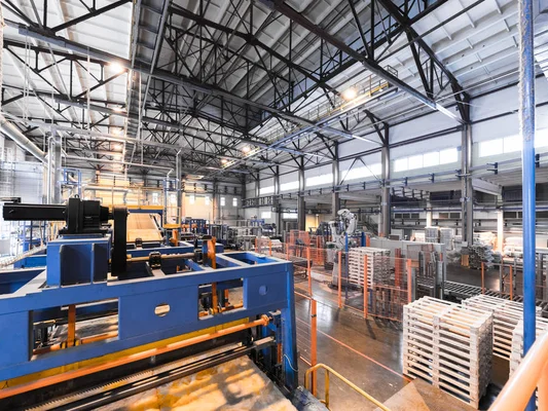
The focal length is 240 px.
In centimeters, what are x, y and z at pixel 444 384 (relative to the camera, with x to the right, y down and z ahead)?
(316, 332, 445)

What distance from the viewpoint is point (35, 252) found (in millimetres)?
3893

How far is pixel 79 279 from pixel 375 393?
514 cm

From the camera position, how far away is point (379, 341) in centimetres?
606

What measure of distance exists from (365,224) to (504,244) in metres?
10.6

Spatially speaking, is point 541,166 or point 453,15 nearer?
point 453,15

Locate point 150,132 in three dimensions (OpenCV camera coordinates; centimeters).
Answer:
(-854, -509, 1642)

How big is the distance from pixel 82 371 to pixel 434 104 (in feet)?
44.4

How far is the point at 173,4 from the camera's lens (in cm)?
755

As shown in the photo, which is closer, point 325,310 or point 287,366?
point 287,366

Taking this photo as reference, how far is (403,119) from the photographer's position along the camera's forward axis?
15.7 meters

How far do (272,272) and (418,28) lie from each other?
11.1 m

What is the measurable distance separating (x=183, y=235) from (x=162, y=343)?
5.27 m

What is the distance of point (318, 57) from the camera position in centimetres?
1133

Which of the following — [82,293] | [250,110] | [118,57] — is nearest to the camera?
[82,293]

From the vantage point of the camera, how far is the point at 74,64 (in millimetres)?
7764

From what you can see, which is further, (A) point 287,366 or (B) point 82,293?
(A) point 287,366

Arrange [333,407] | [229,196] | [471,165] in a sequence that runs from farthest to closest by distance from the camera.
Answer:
[229,196] > [471,165] > [333,407]

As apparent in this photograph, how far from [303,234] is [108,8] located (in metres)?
16.1

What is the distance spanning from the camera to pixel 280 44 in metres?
10.5

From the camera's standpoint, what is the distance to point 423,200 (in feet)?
71.5

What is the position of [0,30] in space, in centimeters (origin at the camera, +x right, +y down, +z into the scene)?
(-384, -246, 331)

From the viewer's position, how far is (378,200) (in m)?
23.8
